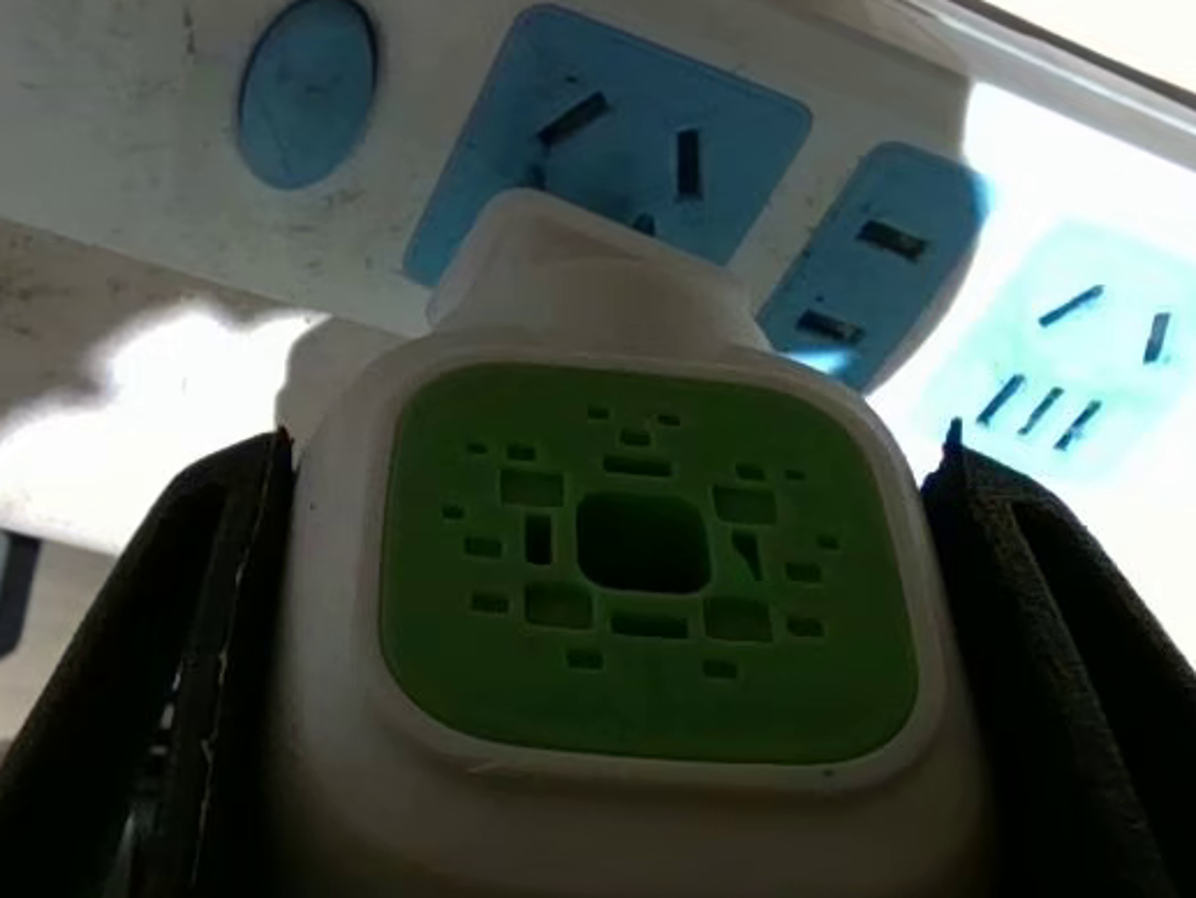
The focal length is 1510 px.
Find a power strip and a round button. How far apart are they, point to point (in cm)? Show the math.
Power strip: at (107, 17), depth: about 15.0 cm
Round button: at (306, 91), depth: about 15.6 cm
Offset in the image plane: about 2.0 cm
Depth offset = 15.6 - 15.0 = 0.6 cm
Straight-line distance = sqrt(offset in the image plane^2 + depth offset^2) = sqrt(2.0^2 + 0.6^2) = 2.1 cm
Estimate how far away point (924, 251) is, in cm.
17.5
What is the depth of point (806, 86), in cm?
16.3
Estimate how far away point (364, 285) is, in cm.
17.2
